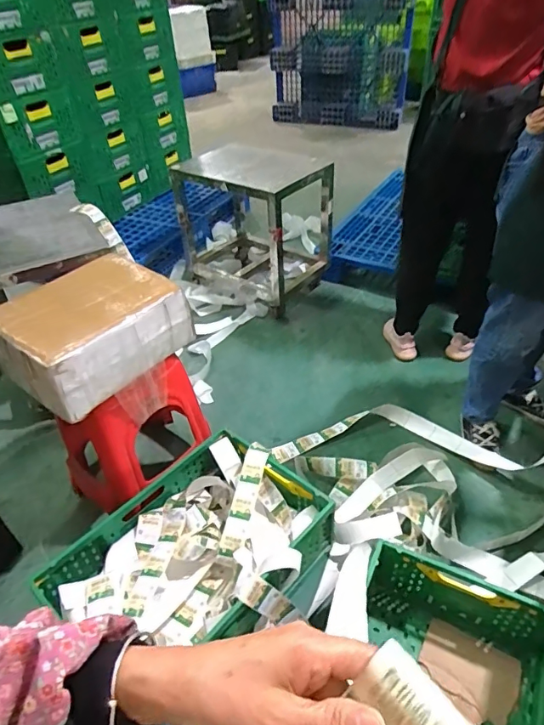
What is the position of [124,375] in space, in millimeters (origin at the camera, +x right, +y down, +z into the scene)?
(-325, 29, 1052)

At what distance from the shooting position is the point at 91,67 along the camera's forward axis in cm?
215.9

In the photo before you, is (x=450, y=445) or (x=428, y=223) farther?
(x=428, y=223)

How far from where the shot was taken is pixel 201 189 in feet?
7.94

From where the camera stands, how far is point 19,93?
200.9cm

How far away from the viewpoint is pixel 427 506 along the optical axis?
4.146 feet

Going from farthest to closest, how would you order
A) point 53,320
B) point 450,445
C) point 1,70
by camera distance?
1. point 1,70
2. point 450,445
3. point 53,320

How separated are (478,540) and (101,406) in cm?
104.0

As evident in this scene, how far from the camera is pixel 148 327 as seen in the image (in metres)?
1.05

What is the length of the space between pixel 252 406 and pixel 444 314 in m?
0.83

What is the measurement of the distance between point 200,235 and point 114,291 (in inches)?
60.20

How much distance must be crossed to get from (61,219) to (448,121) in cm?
125.5

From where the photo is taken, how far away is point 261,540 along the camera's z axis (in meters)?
1.15

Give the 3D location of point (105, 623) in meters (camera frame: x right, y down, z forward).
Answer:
(-0.103, 0.162, 0.291)

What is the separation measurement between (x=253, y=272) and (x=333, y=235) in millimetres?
404

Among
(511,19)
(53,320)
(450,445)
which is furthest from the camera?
(450,445)

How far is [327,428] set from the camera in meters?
1.58

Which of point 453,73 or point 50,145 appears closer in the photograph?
point 453,73

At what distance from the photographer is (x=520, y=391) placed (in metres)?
1.53

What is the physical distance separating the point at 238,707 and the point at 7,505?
1440mm

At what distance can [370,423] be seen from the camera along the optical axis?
5.135 ft

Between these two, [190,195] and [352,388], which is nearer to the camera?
[352,388]

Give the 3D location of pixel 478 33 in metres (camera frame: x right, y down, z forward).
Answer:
(0.507, -0.804, 1.187)
